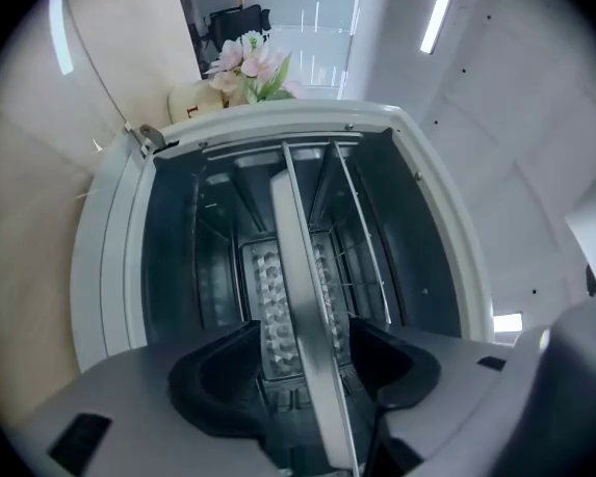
depth from camera for pixel (x=216, y=129)
I need it in millimeters. Digits only.
103
Please compute the straight-line distance between pixel (x=190, y=136) and pixel (x=389, y=163). I need it in millimeters. Digits only.
170
Compute the depth of pixel (x=428, y=209) in camera coordinates. I need it in millimeters. Digits only.
97
Please report how much more distance separates the camera from pixel (x=389, y=163) than from pixel (x=190, y=136). I need it in millimeters. Digits only.
24
At what distance from the camera does pixel (x=433, y=240) appear in millimeters? Digits only.
97
Tell me how far into the scene pixel (x=305, y=117) sits, measured from the camera. I need it in millimeters. Digits only.
109
